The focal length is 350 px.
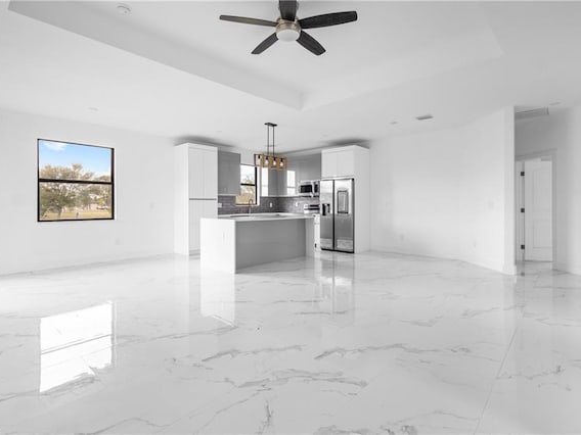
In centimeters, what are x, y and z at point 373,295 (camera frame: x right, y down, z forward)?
(93, 88, 400)

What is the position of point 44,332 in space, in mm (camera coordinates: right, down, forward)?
(-1983, 927, 2788)

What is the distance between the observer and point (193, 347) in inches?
98.9

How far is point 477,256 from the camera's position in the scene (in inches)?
239

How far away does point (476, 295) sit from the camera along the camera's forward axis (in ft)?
13.2

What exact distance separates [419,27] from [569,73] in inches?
76.8

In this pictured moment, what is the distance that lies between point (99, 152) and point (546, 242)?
27.7 feet

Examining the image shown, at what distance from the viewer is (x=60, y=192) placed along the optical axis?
5842 mm

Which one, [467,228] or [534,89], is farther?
[467,228]

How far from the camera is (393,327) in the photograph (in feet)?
9.75

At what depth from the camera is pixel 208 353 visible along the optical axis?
7.92 feet

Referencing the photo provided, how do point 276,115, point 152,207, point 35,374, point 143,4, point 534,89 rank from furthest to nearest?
point 152,207 → point 276,115 → point 534,89 → point 143,4 → point 35,374

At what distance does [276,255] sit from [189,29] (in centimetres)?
396

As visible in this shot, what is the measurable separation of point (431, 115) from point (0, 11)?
17.8 feet

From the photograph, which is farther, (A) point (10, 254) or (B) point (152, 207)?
(B) point (152, 207)

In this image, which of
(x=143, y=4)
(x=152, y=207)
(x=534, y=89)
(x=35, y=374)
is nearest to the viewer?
(x=35, y=374)

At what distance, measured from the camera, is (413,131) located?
696 cm

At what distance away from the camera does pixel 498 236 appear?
5.51 metres

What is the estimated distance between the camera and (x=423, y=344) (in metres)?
2.61

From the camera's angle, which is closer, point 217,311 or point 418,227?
point 217,311

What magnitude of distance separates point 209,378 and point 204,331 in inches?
31.2

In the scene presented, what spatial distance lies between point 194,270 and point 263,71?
311 centimetres

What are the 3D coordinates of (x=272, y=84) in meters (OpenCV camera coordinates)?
(-0.24, -1.79, 4.74)
